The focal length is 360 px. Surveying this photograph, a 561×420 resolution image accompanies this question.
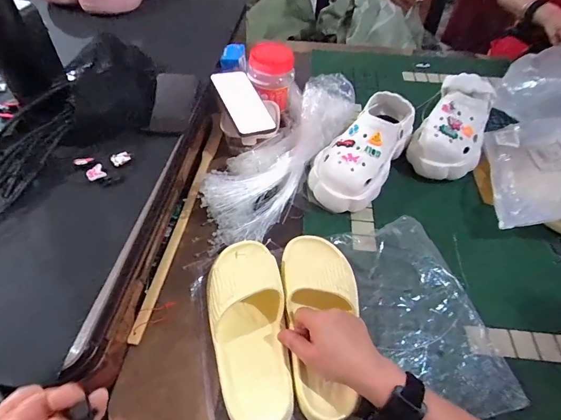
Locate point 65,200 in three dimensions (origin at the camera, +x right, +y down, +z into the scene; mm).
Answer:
(-288, -12, 485)

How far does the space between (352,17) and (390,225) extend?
810mm

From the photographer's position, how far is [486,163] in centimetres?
69.0

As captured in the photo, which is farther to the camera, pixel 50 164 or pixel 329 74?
pixel 329 74

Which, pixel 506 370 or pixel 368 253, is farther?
pixel 368 253

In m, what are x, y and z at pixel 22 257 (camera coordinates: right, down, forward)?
(-0.309, 0.057, 0.433)

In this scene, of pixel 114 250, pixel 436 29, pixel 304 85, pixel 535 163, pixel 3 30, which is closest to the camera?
pixel 114 250

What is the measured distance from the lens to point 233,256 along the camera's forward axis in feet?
1.813

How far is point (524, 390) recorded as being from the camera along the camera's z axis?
0.457 m

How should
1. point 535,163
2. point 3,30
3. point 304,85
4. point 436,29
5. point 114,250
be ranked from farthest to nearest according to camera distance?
point 436,29, point 304,85, point 535,163, point 3,30, point 114,250

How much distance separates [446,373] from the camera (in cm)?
46.6

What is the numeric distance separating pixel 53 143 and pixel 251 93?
0.347 meters

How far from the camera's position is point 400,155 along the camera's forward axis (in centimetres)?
70.4

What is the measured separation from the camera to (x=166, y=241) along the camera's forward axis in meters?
0.590

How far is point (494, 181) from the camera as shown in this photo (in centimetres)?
60.9

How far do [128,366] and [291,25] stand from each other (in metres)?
1.092

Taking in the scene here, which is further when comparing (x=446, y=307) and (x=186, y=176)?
(x=186, y=176)

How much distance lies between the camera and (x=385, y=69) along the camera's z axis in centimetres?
88.3

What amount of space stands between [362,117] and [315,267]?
0.305m

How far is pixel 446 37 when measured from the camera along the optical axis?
59.63 inches

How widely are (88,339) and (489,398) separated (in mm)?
479

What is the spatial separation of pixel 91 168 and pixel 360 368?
1.465 feet

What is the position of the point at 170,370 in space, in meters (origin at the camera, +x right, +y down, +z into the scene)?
(-0.143, 0.209, 0.473)
